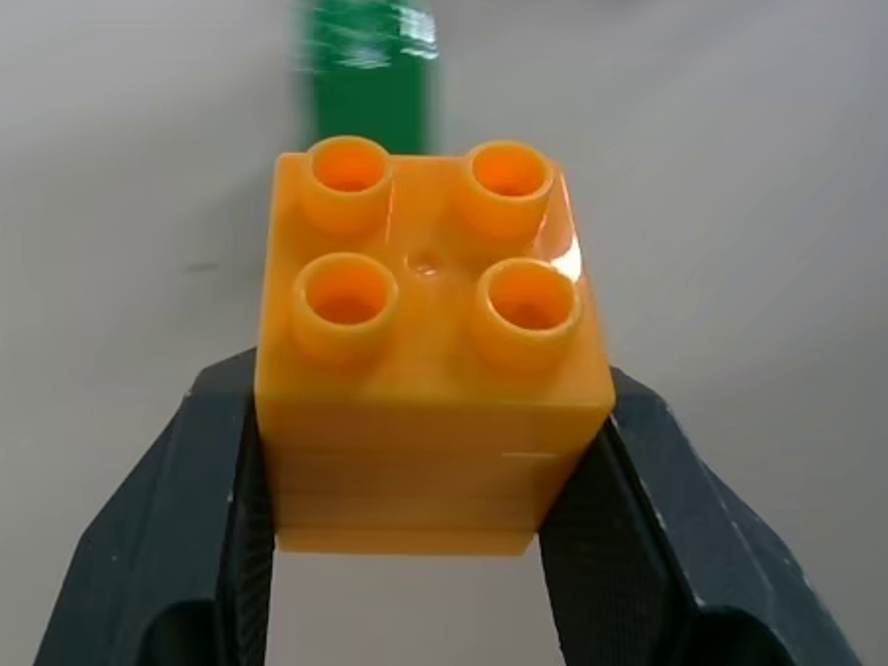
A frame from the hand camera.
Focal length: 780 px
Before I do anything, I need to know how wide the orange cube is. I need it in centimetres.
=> about 3.3 cm
